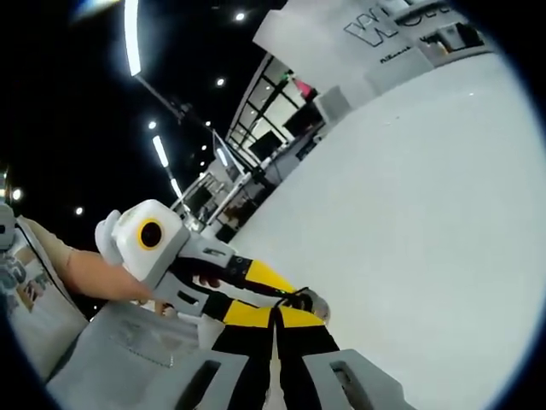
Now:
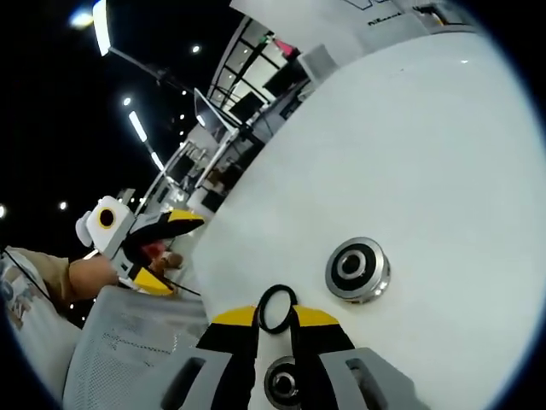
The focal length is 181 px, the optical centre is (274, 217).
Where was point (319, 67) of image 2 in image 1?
[334, 109]
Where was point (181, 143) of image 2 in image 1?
[201, 174]
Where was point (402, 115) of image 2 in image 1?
[385, 171]
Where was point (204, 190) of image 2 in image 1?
[219, 223]
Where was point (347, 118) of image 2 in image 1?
[342, 172]
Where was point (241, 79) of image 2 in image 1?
[263, 116]
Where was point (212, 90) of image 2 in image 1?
[233, 128]
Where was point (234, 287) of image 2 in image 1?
hidden
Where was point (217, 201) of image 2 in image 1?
[230, 234]
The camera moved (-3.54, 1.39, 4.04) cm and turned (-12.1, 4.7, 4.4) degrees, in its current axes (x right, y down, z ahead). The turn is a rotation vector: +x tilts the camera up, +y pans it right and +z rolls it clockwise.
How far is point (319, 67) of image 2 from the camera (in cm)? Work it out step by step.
Match in image 1: (334, 109)
Lens distortion: too large to triangulate
Estimated depth ~ 107.9 cm
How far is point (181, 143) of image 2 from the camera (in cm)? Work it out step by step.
Match in image 1: (201, 174)
Lens distortion: too large to triangulate
Estimated depth ~ 401.3 cm
